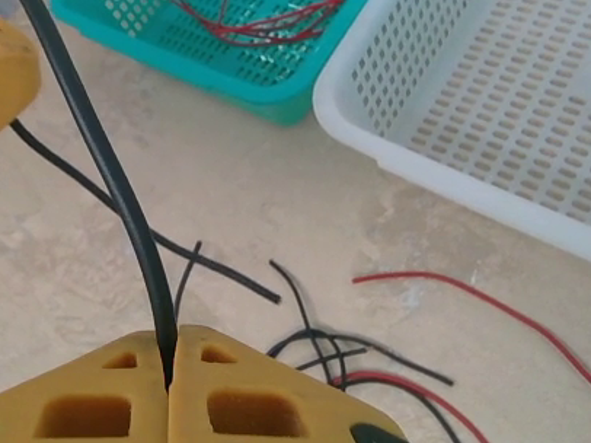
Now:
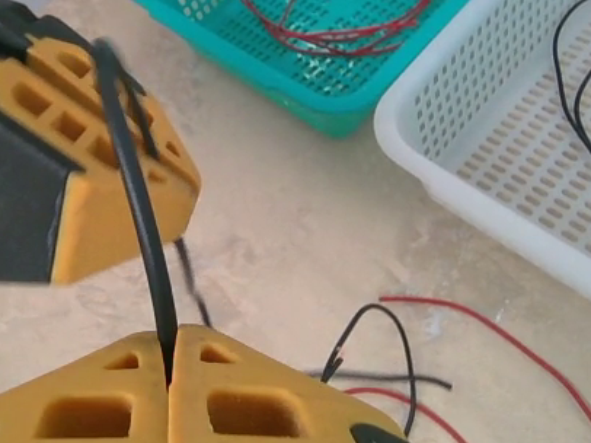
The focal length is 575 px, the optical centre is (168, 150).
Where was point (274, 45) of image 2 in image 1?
[216, 44]
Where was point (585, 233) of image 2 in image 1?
[544, 180]
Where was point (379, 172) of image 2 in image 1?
[336, 153]
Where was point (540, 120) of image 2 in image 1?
[484, 74]
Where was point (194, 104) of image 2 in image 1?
[145, 115]
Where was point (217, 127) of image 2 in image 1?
[171, 134]
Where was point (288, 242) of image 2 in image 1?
[257, 238]
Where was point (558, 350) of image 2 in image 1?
[536, 302]
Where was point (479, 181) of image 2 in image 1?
[434, 145]
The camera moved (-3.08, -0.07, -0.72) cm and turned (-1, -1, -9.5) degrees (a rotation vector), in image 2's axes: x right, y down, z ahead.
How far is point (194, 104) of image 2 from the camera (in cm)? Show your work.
Same point in image 1: (145, 115)
Lens distortion: small
Corrected for the turn = (145, 115) rotated by (1, 1, 9.5) degrees = (162, 102)
Parallax in x = 162 - 194 = -32 px
Pixels from centre = 162 - 168 = -6 px
Depth = (focal length * move right - pixels from centre * move ahead) / parallax = (575 * (-3.08) - (-6) * (-0.72)) / (-32) = (-1771 - 4.32) / (-32) = -1775.32 / (-32) = 55.5 cm
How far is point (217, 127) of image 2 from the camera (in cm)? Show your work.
Same point in image 1: (171, 134)
Lens distortion: small
Corrected for the turn = (171, 134) rotated by (1, 1, 9.5) degrees = (184, 126)
Parallax in x = 184 - 217 = -33 px
Pixels from centre = 184 - 168 = 16 px
Depth = (focal length * move right - pixels from centre * move ahead) / parallax = (575 * (-3.08) - 16 * (-0.72)) / (-33) = (-1771 - (-11.52)) / (-33) = -1759.48 / (-33) = 53.3 cm
